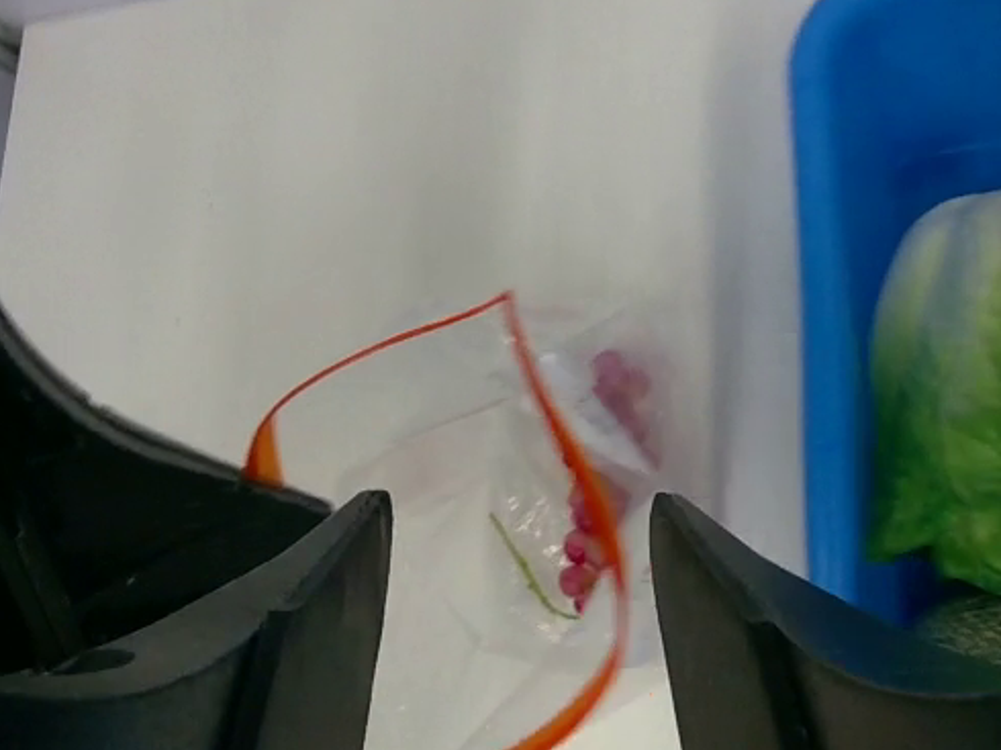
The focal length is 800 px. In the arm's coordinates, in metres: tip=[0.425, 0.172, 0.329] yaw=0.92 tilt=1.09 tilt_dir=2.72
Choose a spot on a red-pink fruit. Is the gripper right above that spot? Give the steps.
Red-pink fruit: at (585, 542)
Spot straight below the gripper: (758, 534)
Offset right in the picture ≈ -0.098 m
Offset up in the picture ≈ -0.003 m
Picture right, in the arm's axes = (cos(yaw), sin(yaw)) = (cos(0.92), sin(0.92)) = (0.606, 0.796)
Picture up, in the arm's axes = (-sin(yaw), cos(yaw)) = (-0.796, 0.606)
Move = offset right × picture right + offset up × picture up = -0.098 × (0.606, 0.796) + (-0.003) × (-0.796, 0.606) = (-0.057, -0.080) m
New position = tip + move = (0.425, 0.172) + (-0.057, -0.080) = (0.368, 0.092) m
Length of the move = √((-0.057)² + (-0.080)²) = 0.098 m
Lined up (within 0.02 m)? 0.098 ≥ 0.02, so no
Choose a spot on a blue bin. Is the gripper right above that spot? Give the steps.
Blue bin: at (826, 215)
Spot straight below the gripper: (758, 534)
Offset right in the picture ≈ 0.051 m
Offset up in the picture ≈ 0.122 m
Picture right, in the arm's axes = (cos(yaw), sin(yaw)) = (cos(0.92), sin(0.92)) = (0.606, 0.796)
Picture up, in the arm's axes = (-sin(yaw), cos(yaw)) = (-0.796, 0.606)
Move = offset right × picture right + offset up × picture up = 0.051 × (0.606, 0.796) + 0.122 × (-0.796, 0.606) = (-0.066, 0.115) m
New position = tip + move = (0.425, 0.172) + (-0.066, 0.115) = (0.359, 0.287) m
Length of the move = √((-0.066)² + 0.115²) = 0.133 m
Lined up (within 0.02 m)? 0.133 ≥ 0.02, so no
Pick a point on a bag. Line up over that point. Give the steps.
Bag: at (479, 583)
Spot straight below the gripper: (758, 534)
Offset right in the picture ≈ -0.168 m
Offset up in the picture ≈ -0.027 m
Picture right, in the arm's axes = (cos(yaw), sin(yaw)) = (cos(0.92), sin(0.92)) = (0.606, 0.796)
Picture up, in the arm's axes = (-sin(yaw), cos(yaw)) = (-0.796, 0.606)
Move = offset right × picture right + offset up × picture up = -0.168 × (0.606, 0.796) + (-0.027) × (-0.796, 0.606) = (-0.080, -0.150) m
New position = tip + move = (0.425, 0.172) + (-0.080, -0.150) = (0.345, 0.022) m
Length of the move = √((-0.080)² + (-0.150)²) = 0.170 m
Lined up before the move (within 0.02 m)? 0.170 ≥ 0.02, so no
